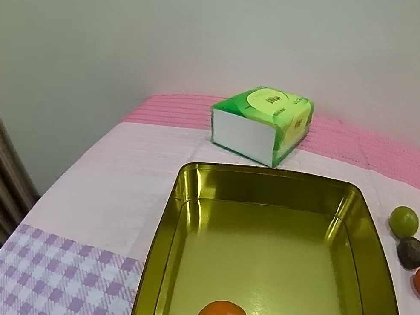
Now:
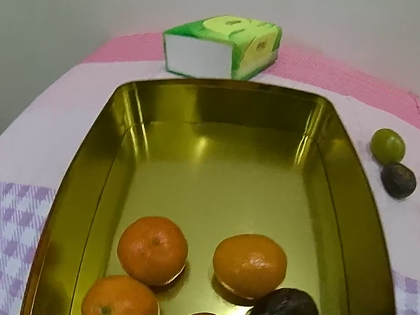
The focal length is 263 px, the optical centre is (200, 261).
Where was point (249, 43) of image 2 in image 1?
[289, 124]
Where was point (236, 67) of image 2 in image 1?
[277, 148]
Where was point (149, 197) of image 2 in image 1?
[209, 272]
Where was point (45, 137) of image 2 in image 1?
[101, 197]
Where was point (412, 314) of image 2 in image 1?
out of view
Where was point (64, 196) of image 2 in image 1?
[145, 271]
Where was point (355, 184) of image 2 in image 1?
[377, 267]
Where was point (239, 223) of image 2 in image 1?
[284, 298]
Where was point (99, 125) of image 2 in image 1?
[169, 203]
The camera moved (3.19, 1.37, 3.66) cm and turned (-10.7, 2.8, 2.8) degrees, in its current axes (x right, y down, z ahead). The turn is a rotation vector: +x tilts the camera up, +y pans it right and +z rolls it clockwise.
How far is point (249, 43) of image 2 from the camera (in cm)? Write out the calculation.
Same point in image 1: (289, 124)
Lens distortion: too large to triangulate
Depth by eye ~ 20.6 cm
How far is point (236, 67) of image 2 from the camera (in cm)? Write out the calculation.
Same point in image 1: (277, 148)
Lens distortion: too large to triangulate
Depth by eye ~ 22.1 cm
